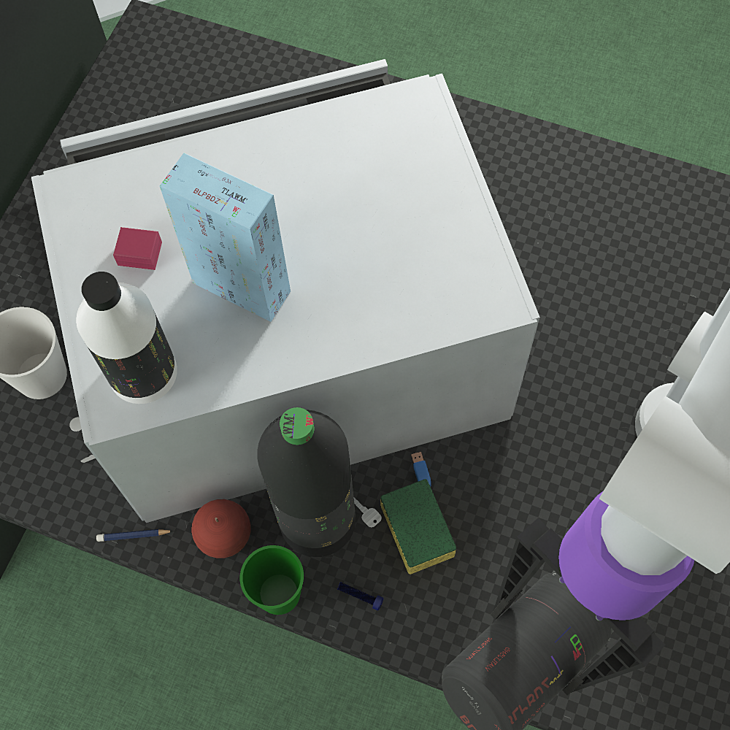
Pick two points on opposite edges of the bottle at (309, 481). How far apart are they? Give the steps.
Real span ≈ 8.5 cm
Edge pixels: (268, 495), (349, 468)
Span in pixels = √((349 - 268)² + (495 - 468)²) = 85 px
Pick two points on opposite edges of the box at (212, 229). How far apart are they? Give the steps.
Real span ≈ 12.6 cm
Edge pixels: (166, 206), (285, 265)
Span in pixels = √((285 - 166)² + (265 - 206)²) = 133 px
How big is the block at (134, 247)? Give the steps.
Real span ≈ 4.3 cm
Edge pixels: (115, 245), (159, 251)
Span in pixels = √((159 - 115)² + (251 - 245)²) = 44 px
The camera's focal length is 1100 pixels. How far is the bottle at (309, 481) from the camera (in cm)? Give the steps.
Depth = focal length × real span / span in pixels = 1100 × 8.5 / 85 = 110.0 cm
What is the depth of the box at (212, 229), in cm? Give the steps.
Depth = focal length × real span / span in pixels = 1100 × 12.6 / 133 = 104.2 cm
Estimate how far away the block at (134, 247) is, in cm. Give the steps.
Depth = focal length × real span / span in pixels = 1100 × 4.3 / 44 = 107.5 cm
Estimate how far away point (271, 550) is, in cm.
118.0
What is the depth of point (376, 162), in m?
1.156
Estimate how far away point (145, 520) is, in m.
1.266
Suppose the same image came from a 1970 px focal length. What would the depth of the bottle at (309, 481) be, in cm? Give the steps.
Depth = focal length × real span / span in pixels = 1970 × 8.5 / 85 = 197.0 cm
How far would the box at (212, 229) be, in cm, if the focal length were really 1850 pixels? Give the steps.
Depth = focal length × real span / span in pixels = 1850 × 12.6 / 133 = 175.3 cm
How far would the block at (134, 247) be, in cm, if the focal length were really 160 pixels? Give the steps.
Depth = focal length × real span / span in pixels = 160 × 4.3 / 44 = 15.6 cm
